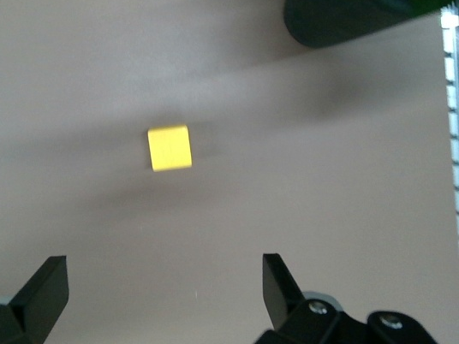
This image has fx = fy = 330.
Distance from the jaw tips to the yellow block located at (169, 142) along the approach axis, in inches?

9.9

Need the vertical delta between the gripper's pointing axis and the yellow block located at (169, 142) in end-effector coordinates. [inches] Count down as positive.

-1.1

